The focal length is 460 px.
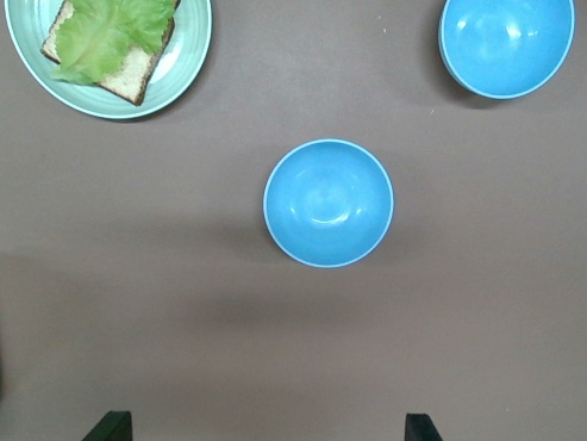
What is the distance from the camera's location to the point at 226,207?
1.746ft

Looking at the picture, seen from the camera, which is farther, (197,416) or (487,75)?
(197,416)

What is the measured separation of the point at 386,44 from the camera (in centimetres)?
50.9

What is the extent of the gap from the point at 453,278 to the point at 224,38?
0.378m

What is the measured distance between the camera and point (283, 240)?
49.8 centimetres

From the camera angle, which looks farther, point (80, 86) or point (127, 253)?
point (127, 253)

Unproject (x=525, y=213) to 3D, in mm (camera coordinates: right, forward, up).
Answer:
(276, 544, 8)

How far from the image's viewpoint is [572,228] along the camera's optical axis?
0.548m

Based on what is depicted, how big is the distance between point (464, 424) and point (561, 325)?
0.584 ft

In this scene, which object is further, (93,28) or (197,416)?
(197,416)

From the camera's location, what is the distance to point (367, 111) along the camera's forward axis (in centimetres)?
52.0

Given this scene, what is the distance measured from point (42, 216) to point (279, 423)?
1.249 feet

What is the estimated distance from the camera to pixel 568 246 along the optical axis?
1.811ft

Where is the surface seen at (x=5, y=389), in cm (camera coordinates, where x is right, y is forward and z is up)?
(-35.8, 56.1, -20.9)

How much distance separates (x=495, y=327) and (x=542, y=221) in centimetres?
14.1

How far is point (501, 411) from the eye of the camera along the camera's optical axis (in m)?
0.586

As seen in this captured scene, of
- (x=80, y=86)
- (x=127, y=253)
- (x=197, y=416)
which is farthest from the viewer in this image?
(x=197, y=416)

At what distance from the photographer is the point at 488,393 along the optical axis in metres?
0.581

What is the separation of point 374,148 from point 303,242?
134 mm

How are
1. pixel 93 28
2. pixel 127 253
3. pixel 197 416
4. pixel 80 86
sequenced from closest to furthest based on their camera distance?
pixel 93 28
pixel 80 86
pixel 127 253
pixel 197 416

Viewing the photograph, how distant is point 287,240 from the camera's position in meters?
0.501

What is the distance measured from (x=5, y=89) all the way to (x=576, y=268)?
68.9cm

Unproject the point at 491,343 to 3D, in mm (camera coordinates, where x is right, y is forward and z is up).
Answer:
(250, 570, -156)
